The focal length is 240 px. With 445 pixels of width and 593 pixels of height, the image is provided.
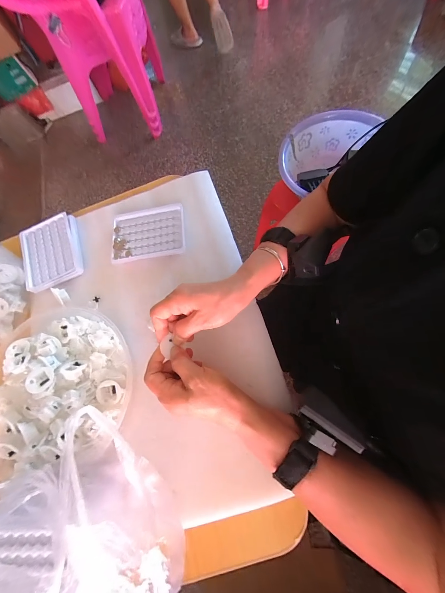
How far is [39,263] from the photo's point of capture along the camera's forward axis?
420 mm

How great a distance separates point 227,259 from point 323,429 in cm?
25.8

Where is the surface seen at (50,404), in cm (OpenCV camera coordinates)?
(-22.7, 14.3, 31.5)

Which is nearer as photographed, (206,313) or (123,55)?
(206,313)

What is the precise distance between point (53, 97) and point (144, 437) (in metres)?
2.431

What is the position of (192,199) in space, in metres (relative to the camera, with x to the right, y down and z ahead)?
(-0.055, -0.177, 0.436)

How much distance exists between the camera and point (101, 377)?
338mm

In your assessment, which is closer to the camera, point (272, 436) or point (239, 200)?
point (272, 436)

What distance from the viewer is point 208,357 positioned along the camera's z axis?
0.335 m

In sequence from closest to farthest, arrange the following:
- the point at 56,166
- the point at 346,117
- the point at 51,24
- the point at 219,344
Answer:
1. the point at 219,344
2. the point at 346,117
3. the point at 51,24
4. the point at 56,166

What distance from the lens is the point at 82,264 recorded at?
414 mm

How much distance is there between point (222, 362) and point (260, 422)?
96 millimetres

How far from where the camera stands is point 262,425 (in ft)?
0.844

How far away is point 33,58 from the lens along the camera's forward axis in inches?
61.70

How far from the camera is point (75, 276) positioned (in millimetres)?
412

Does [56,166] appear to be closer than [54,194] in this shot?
No

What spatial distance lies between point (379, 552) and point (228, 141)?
1693mm

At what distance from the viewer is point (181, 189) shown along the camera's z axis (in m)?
0.446

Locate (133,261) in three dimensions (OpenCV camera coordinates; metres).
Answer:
(-0.150, -0.058, 0.400)

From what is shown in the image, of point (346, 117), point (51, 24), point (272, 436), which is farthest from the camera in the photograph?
point (51, 24)

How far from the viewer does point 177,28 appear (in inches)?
71.68

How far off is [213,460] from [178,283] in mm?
246
